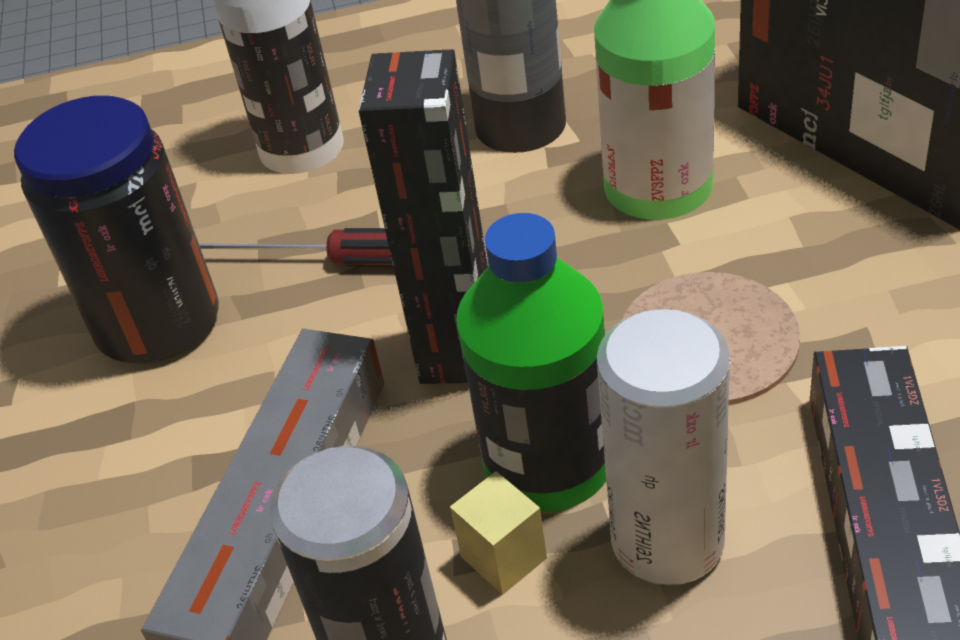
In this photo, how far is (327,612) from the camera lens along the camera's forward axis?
20.11 inches

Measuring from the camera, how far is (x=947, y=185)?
73.6 cm

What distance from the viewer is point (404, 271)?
0.65m

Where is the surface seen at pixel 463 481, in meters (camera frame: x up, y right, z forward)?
(-0.081, -0.008, 0.664)

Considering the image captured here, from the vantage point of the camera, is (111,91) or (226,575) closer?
(226,575)

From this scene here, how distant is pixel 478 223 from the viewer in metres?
0.67

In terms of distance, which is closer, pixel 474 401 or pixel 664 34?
pixel 474 401

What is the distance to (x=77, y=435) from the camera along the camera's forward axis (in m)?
0.72

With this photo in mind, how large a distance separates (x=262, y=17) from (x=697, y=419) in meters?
0.39

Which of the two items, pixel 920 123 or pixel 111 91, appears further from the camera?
pixel 111 91

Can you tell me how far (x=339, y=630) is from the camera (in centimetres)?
51.8

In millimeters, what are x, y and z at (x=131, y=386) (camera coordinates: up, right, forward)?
(-37, -195, 738)

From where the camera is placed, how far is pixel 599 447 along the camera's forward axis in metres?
0.63

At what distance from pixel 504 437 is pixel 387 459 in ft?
0.37

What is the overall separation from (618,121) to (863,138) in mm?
149

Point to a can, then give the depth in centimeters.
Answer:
(665, 443), 53.0 centimeters

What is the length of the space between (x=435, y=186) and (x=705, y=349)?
0.16m

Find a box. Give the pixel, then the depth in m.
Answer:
(425,198), 0.617 m

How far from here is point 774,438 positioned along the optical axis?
66.0cm
